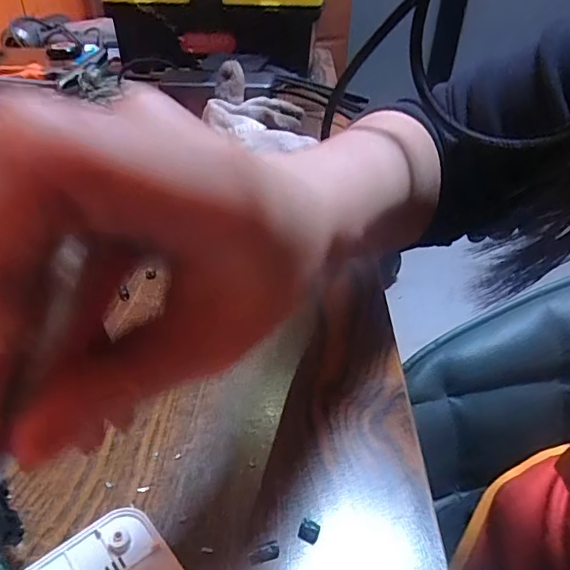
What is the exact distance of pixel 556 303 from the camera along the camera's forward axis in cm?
57.8

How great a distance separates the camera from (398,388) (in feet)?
0.950

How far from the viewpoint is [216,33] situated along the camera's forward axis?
0.673 meters

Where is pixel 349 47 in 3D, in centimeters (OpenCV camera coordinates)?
(16.2, -60.1, 133.2)

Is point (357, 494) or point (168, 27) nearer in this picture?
point (357, 494)

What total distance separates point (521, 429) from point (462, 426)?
6.9 centimetres

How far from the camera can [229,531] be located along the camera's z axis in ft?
0.716

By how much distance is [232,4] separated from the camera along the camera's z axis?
2.116 feet

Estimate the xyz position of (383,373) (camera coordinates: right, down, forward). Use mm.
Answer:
(57, 52, 297)

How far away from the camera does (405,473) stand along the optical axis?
245mm

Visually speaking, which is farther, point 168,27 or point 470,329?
point 168,27

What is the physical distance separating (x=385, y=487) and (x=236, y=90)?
44.2 centimetres

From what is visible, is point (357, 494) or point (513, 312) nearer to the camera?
point (357, 494)

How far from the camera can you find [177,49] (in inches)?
26.85

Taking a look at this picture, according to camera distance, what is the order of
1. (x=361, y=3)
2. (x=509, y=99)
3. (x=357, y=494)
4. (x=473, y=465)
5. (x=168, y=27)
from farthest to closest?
(x=361, y=3), (x=168, y=27), (x=473, y=465), (x=509, y=99), (x=357, y=494)

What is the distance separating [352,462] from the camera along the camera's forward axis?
0.819ft

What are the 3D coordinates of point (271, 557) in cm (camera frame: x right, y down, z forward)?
(-0.6, 11.6, 21.0)

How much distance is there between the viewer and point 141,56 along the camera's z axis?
0.676 meters

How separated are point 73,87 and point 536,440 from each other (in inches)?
26.85

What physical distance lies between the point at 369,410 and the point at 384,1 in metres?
1.488

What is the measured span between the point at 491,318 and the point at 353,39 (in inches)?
41.26

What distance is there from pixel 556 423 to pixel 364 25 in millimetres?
1201

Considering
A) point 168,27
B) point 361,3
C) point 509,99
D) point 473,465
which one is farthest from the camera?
point 361,3
